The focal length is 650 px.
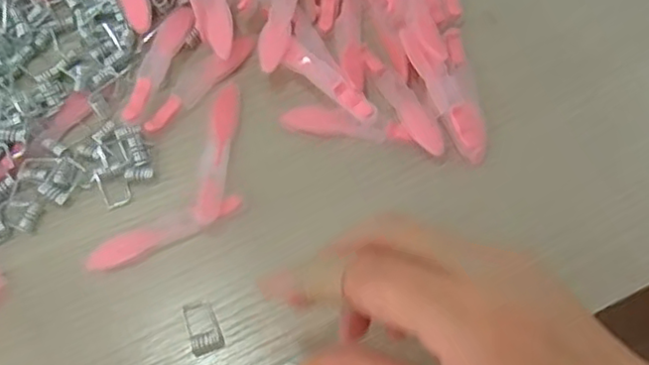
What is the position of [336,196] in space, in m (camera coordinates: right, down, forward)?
(0.006, 0.007, 0.319)

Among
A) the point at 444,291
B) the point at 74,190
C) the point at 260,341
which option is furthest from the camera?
the point at 74,190

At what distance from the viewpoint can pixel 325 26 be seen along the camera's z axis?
36.4cm

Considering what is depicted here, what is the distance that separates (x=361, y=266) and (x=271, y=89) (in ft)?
0.532

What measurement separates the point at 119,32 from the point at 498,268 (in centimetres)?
24.8

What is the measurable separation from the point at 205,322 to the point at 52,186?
10.4cm

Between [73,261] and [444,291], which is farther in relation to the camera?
[73,261]

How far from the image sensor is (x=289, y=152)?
33.2 cm

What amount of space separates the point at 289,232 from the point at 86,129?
0.122 meters

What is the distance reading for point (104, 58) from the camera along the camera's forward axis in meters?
0.354

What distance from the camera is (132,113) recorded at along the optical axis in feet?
1.078

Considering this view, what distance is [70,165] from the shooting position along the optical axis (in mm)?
327

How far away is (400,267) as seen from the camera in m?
0.214

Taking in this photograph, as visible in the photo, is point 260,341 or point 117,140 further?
point 117,140

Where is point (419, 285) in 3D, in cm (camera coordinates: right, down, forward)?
(3.1, 3.3, 20.9)

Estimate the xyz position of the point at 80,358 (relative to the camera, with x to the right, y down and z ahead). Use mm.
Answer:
(-111, 80, 294)

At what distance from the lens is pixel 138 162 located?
1.072 feet

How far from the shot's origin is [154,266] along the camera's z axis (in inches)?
12.10

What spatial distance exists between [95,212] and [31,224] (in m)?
0.031

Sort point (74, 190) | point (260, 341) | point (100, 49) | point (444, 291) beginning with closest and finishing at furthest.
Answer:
point (444, 291), point (260, 341), point (74, 190), point (100, 49)

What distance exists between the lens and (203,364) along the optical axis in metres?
0.289

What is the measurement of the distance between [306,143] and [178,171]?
2.62 inches

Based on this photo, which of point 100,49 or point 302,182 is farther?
point 100,49
